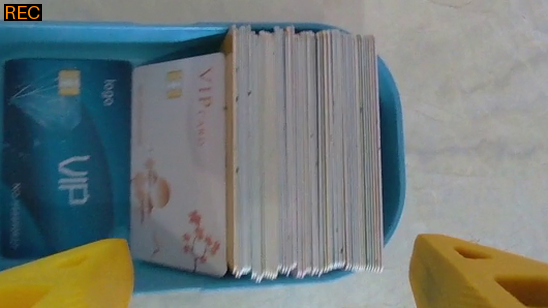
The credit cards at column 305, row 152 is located 5.4 centimeters from the end effector's fingertips.
